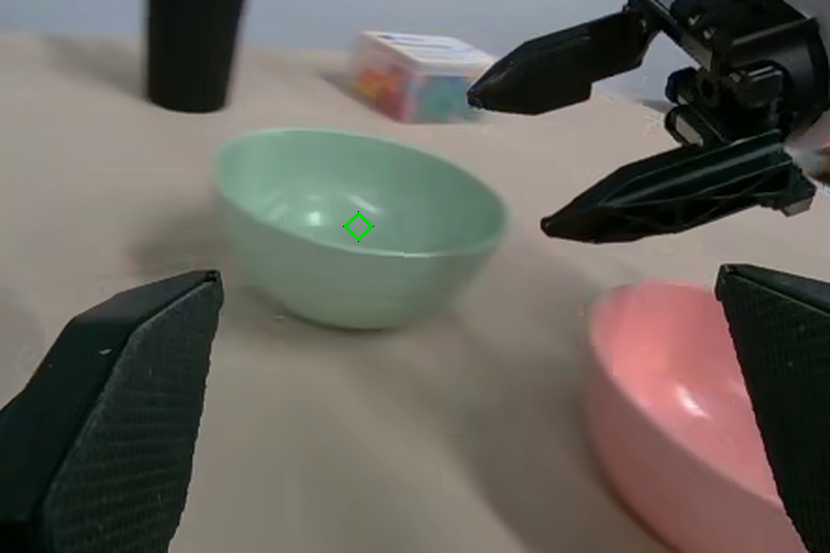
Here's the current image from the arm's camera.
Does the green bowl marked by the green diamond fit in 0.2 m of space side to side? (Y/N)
Y.
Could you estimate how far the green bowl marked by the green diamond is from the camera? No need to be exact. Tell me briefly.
The green bowl marked by the green diamond sits about 0.37 m away.
